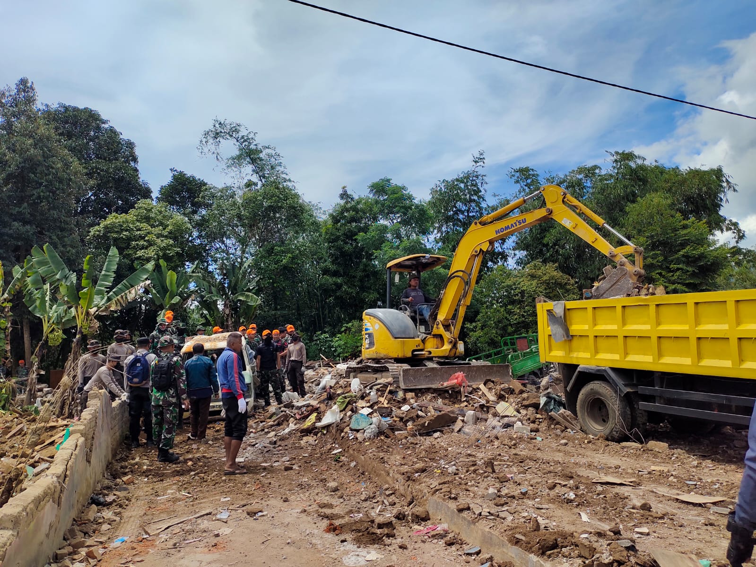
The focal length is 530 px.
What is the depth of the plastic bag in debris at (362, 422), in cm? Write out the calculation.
Edge pixels: (350, 421), (373, 421)
Actual size ≈ 35.5 cm
Size in the image = 373 - 350 = 23 px
Depth = focal length × actual size / size in the image = 530 × 35.5 / 23 = 818.0 cm
